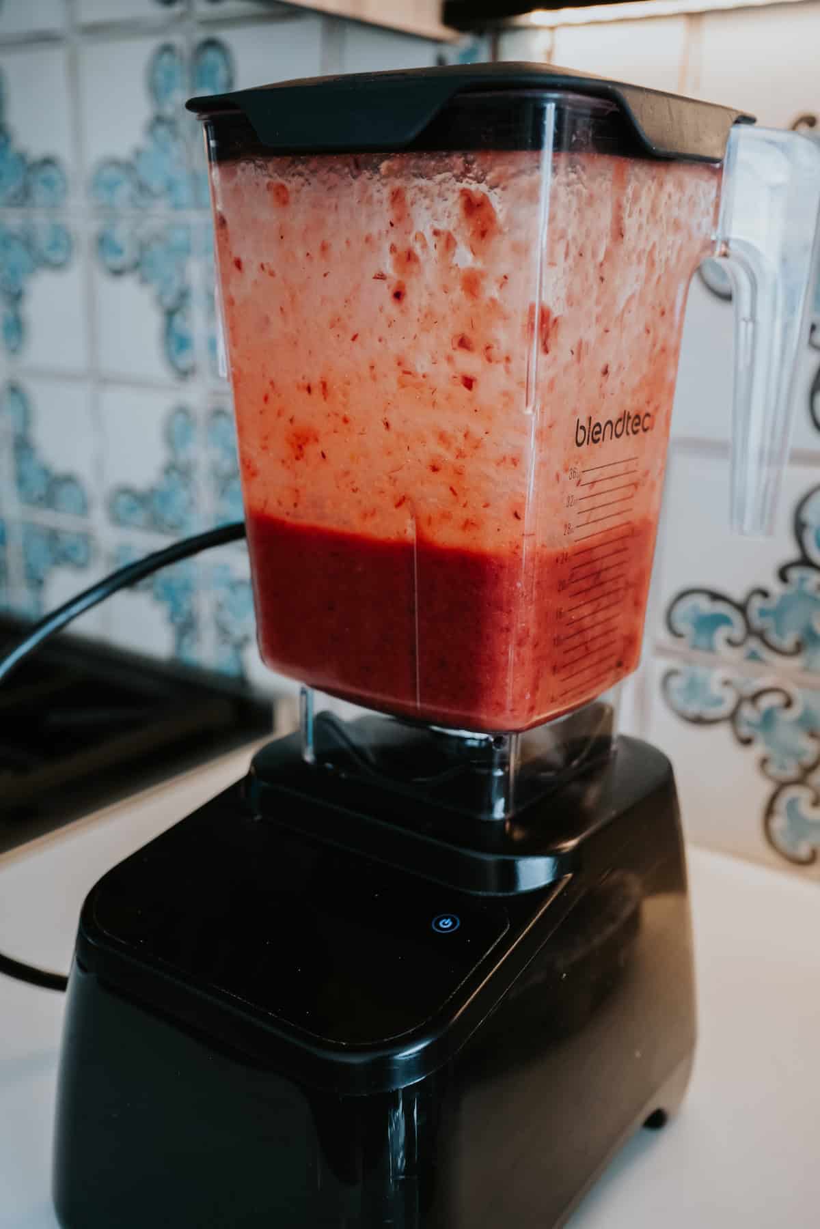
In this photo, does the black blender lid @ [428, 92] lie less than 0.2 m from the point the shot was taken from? no
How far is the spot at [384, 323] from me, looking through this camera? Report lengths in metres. roughly 0.574 m
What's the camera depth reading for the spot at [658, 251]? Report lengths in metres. roughly 0.587 m
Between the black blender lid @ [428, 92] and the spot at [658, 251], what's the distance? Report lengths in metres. roughly 0.106 m
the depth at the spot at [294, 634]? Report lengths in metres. roughly 0.640 m
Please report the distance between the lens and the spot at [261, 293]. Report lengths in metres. roughly 0.604 m
